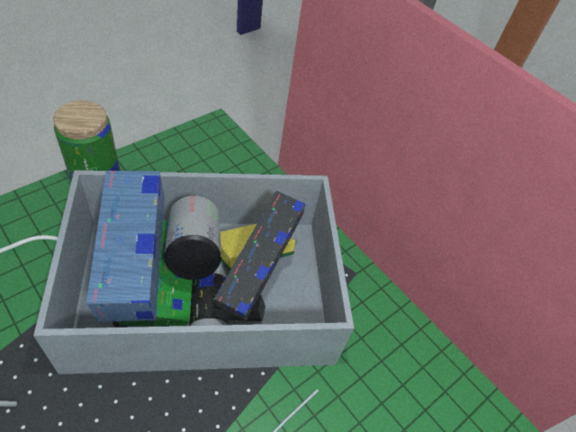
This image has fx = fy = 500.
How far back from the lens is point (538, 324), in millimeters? 875 millimeters
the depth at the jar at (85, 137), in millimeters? 758 millimeters
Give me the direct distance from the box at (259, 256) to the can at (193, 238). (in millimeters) 91 millimeters
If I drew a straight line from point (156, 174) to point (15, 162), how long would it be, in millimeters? 1705 millimeters
